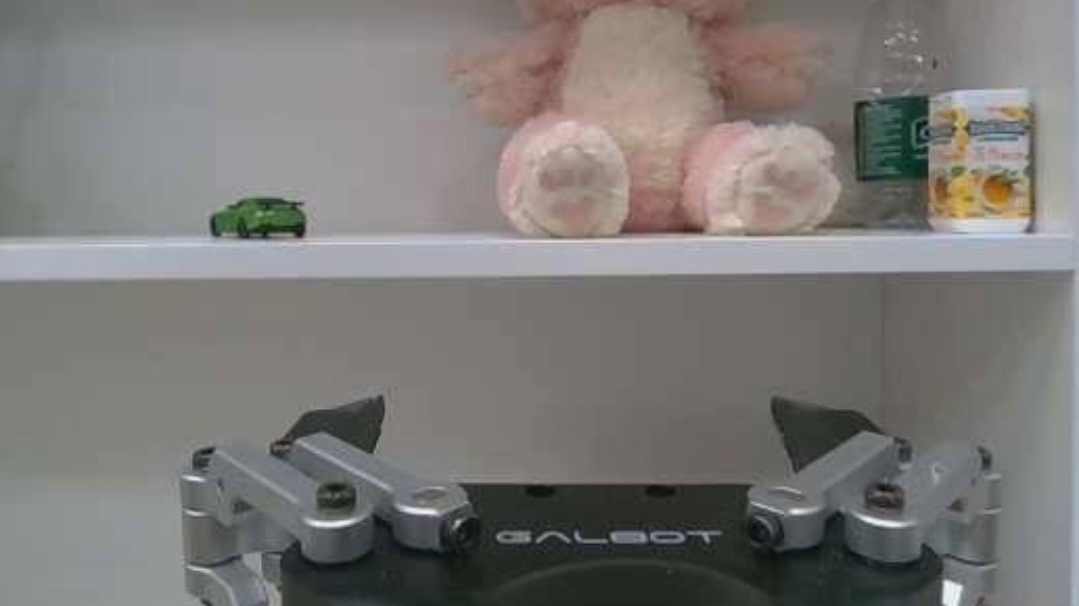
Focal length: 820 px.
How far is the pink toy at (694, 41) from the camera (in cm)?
53.2
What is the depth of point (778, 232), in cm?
44.5
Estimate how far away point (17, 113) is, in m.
0.652
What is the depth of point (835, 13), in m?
0.643
